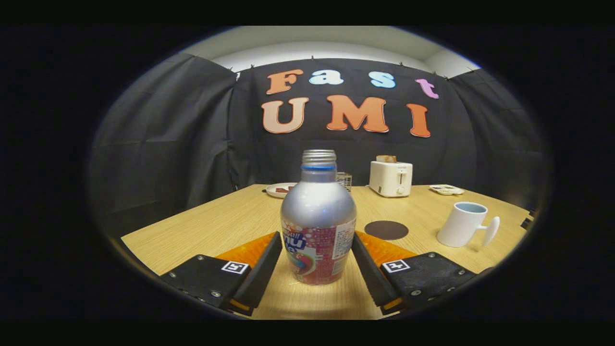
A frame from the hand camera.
The wooden table at column 215, row 221 appears at a camera distance of 339 mm.
As for the dark round coaster at column 386, row 230 and the plate at column 274, row 192, the farther away is the plate.
The plate at column 274, row 192 and the silver juice bottle at column 317, row 226 are 467 mm apart.
For the white toaster at column 390, row 178 versus the silver juice bottle at column 317, row 226, closer to the camera is the silver juice bottle.
The distance between the camera and the spot at column 389, row 98 comes out to 708 mm.
The distance from the camera to the spot at column 239, row 259 is 94 mm.
